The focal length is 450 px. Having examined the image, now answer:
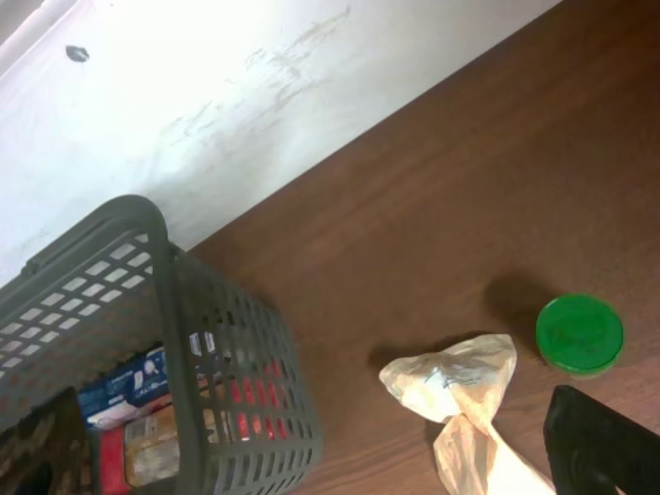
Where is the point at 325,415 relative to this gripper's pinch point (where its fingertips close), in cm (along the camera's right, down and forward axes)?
(-0.4, 17.0, 44.7)

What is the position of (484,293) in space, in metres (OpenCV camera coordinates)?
(0.174, 0.052, 0.506)

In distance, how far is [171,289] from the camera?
34.8 cm

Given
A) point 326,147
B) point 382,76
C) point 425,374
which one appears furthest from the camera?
point 326,147

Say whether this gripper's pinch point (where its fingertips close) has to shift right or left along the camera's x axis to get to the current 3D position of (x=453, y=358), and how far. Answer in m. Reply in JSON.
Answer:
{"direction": "right", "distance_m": 0.128}

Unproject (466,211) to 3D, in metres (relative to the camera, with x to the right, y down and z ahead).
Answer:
(0.167, -0.044, 0.548)

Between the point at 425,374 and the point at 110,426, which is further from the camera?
the point at 110,426

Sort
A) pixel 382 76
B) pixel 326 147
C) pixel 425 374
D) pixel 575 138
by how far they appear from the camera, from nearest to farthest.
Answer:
pixel 425 374
pixel 575 138
pixel 382 76
pixel 326 147

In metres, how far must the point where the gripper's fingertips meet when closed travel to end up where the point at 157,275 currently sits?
0.30

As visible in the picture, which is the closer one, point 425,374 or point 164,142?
point 425,374

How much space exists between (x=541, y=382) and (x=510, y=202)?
203 millimetres

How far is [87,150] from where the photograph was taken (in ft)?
1.71

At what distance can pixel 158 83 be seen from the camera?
483mm

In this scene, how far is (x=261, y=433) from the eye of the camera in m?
0.39

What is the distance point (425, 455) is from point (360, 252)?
9.97 inches

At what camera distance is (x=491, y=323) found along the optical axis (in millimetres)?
492

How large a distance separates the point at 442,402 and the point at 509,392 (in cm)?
8.1

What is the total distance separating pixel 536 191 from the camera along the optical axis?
0.52m

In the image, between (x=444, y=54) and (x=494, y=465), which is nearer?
(x=494, y=465)

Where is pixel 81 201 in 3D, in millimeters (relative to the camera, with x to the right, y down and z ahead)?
(-330, -61, 581)

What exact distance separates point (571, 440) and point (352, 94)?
1.841ft

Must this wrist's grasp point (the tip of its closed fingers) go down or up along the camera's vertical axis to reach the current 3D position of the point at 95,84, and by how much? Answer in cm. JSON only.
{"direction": "up", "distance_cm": 20.6}

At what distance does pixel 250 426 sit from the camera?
367mm

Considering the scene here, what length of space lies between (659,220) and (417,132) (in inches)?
11.75

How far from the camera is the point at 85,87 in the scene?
1.500 feet

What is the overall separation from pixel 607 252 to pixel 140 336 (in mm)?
575

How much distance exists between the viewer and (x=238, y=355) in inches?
16.44
